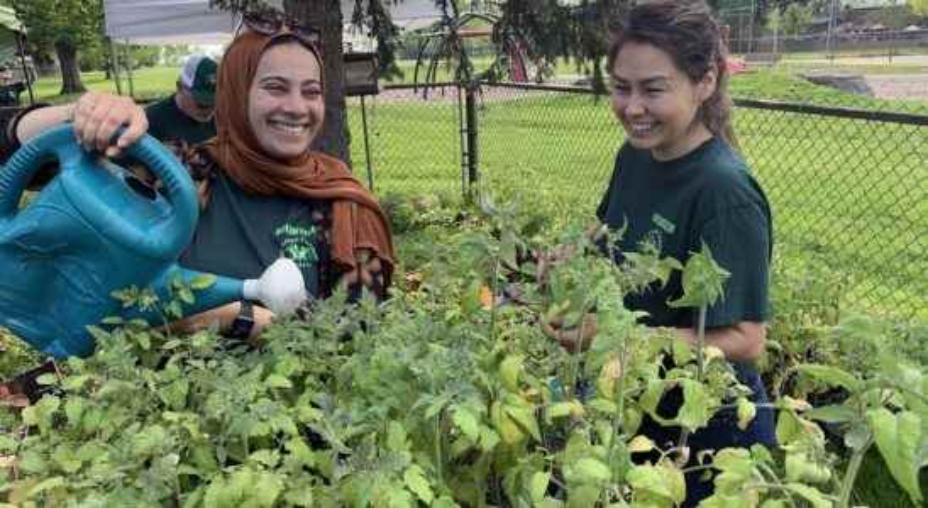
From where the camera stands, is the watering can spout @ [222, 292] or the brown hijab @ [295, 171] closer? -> The watering can spout is closest.
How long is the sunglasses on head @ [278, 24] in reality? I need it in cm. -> 14.1 cm.
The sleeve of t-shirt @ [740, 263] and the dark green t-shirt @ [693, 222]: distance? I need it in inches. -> 4.5 in or so.
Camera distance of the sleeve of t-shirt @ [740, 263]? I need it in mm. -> I'd estimate 2238 mm.
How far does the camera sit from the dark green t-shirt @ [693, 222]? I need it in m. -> Approximately 2.307 m.
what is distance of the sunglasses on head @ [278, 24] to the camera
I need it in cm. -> Its depth is about 245.2 cm.
